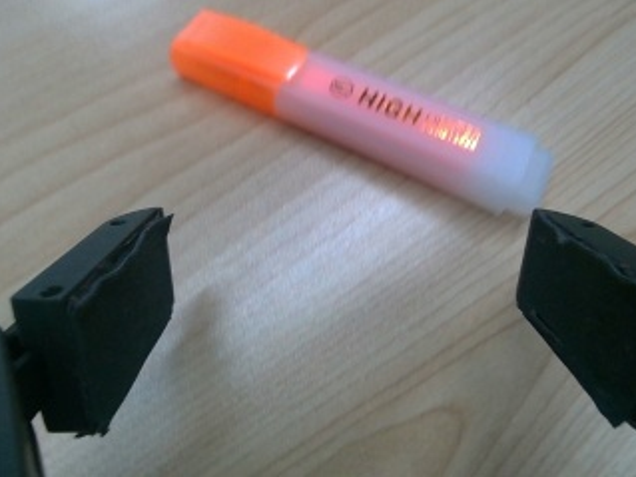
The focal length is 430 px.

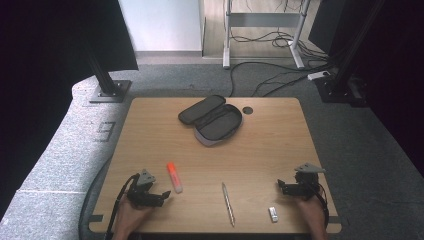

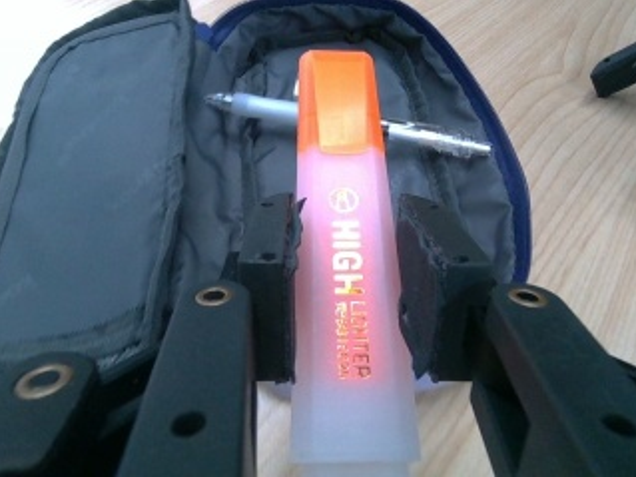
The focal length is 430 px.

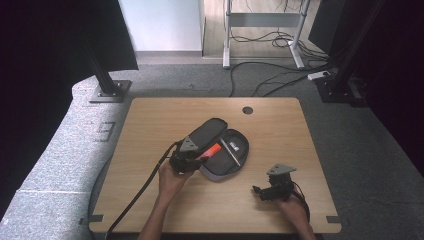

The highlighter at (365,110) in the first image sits 12.5 centimetres from the camera.
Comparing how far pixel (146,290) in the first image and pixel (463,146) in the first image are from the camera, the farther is pixel (463,146) in the first image.
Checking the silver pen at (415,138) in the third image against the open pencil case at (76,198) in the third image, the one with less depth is the open pencil case.
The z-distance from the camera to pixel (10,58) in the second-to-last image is 26.9 centimetres.
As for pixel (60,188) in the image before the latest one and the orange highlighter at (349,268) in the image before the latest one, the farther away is pixel (60,188) in the image before the latest one.
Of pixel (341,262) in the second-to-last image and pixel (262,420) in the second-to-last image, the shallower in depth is pixel (341,262) in the second-to-last image.
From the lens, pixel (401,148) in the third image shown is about 23.0 centimetres away.
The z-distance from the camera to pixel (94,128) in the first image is 13.7 centimetres.
